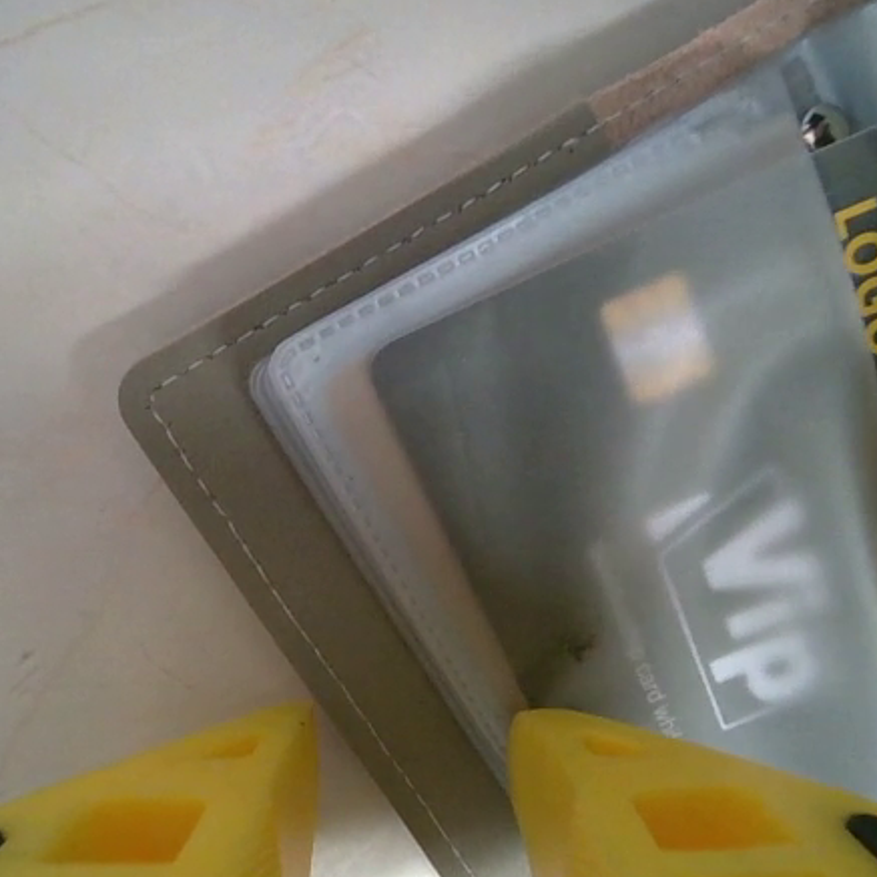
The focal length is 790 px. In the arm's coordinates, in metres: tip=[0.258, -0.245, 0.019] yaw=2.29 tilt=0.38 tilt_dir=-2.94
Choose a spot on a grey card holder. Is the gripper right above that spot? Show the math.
Grey card holder: pixel (193, 414)
Going straight down, the gripper lands at: (422, 739)
Gap right in the picture ≈ -0.025 m
Gap up in the picture ≈ 0.039 m
Picture right, in the arm's axes = (cos(yaw), sin(yaw)) = (cos(2.29), sin(2.29)) = (-0.659, 0.752)
Picture up, in the arm's axes = (-sin(yaw), cos(yaw)) = (-0.752, -0.659)
Move = gap right · picture right + gap up · picture up = -0.025 · (-0.659, 0.752) + 0.039 · (-0.752, -0.659) = (-0.013, -0.045) m
Target = tip + move = (0.258, -0.245) + (-0.013, -0.045) = (0.245, -0.290) m
Length of the move = √((-0.013)² + (-0.045)²) = 0.047 m
Lined up (within 0.02 m)? 0.047 ≥ 0.02, so no
